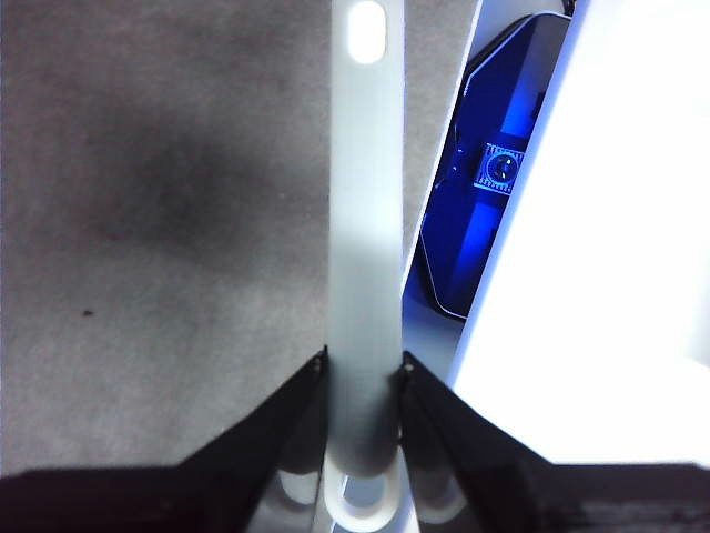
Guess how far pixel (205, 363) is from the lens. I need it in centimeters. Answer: Pixel (205, 363) sits 26.2 cm from the camera.
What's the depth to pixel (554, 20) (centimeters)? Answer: Pixel (554, 20) lies at roughly 83.4 cm from the camera.
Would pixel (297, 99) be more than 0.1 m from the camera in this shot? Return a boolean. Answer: True
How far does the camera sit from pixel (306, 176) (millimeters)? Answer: The camera is separated from pixel (306, 176) by 246 mm.
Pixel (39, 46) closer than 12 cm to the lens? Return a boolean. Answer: False
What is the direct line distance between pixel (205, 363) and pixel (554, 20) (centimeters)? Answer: The Euclidean distance from pixel (205, 363) to pixel (554, 20) measures 83.2 cm.
